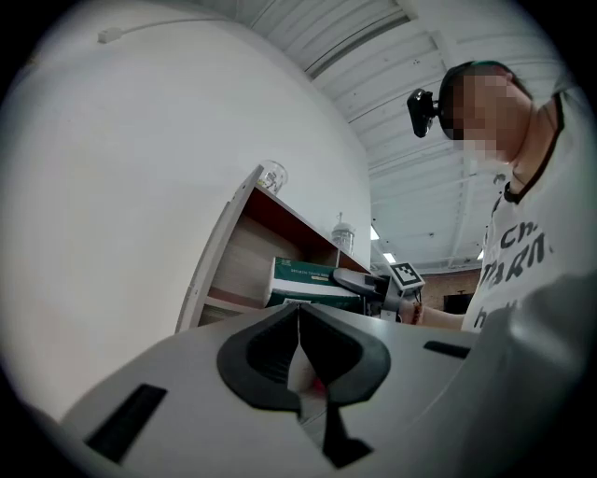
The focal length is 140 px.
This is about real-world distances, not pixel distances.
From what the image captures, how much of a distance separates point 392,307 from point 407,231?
3.50 metres

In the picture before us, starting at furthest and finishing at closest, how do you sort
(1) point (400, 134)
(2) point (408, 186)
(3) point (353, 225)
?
(2) point (408, 186)
(1) point (400, 134)
(3) point (353, 225)

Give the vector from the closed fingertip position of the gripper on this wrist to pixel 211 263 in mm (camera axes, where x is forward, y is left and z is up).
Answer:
(72, 133, 15)

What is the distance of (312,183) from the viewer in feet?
1.98

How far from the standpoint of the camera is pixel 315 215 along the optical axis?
58.5cm

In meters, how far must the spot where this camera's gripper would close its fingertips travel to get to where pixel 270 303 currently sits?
0.11

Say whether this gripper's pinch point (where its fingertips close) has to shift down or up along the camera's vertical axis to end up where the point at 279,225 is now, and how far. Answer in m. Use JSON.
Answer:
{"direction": "up", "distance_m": 0.085}

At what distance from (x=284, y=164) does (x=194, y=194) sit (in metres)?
0.34

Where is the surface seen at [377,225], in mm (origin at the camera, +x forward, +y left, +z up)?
(2916, -1770, 261)

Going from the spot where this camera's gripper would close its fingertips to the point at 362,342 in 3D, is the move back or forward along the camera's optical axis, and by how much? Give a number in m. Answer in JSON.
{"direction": "back", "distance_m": 0.055}

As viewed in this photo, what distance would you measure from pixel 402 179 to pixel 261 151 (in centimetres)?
222.6

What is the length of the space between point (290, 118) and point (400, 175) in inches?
76.35

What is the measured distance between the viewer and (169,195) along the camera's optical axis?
243 mm

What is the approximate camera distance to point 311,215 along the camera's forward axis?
56.3 centimetres

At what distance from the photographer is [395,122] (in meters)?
1.13

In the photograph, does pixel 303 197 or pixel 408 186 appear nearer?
pixel 303 197

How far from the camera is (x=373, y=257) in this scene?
14.047 ft

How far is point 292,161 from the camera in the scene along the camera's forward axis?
53.7 centimetres

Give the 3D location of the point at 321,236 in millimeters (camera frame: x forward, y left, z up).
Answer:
(377, -62, 1)

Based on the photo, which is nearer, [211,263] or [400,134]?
[211,263]

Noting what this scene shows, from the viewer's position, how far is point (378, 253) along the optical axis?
3.97 m

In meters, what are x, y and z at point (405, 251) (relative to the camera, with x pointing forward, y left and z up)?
(3.562, -3.148, -0.430)

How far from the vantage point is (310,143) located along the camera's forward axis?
0.65m

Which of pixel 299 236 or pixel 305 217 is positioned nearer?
pixel 299 236

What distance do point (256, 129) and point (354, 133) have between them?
1.50 m

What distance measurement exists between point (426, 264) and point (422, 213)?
9.462ft

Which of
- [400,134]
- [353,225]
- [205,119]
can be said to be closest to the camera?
[205,119]
